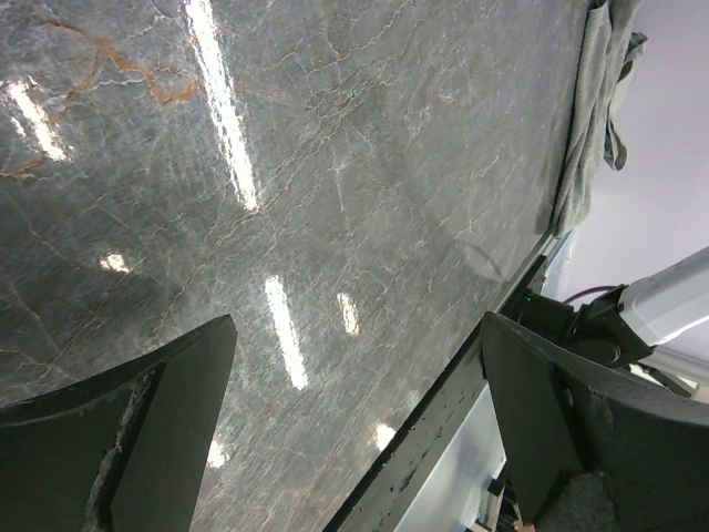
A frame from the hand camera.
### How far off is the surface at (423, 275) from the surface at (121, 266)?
Around 215 millimetres.

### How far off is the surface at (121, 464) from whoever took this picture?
It's roughly 80 millimetres from the lens.

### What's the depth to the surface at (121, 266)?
Approximately 130 millimetres.

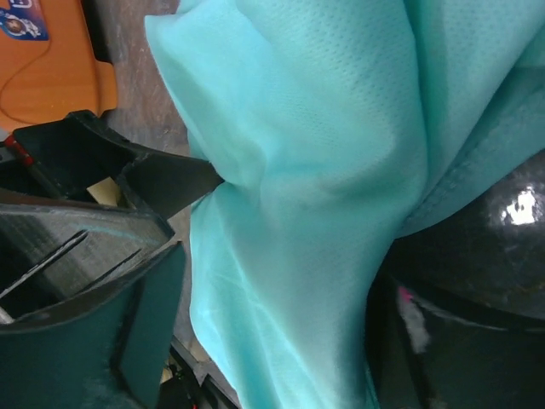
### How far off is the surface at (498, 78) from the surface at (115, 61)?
Around 434 millimetres.

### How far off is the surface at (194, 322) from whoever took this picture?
It's roughly 210 millimetres from the lens.

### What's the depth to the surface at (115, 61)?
Approximately 404 millimetres.

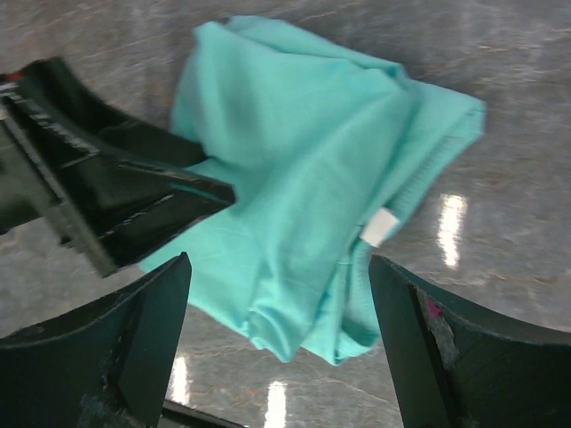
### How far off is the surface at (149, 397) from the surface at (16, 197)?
Around 145 millimetres.

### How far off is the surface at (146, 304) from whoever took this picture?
It's roughly 102 millimetres from the lens.

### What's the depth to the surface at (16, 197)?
Approximately 184 millimetres.

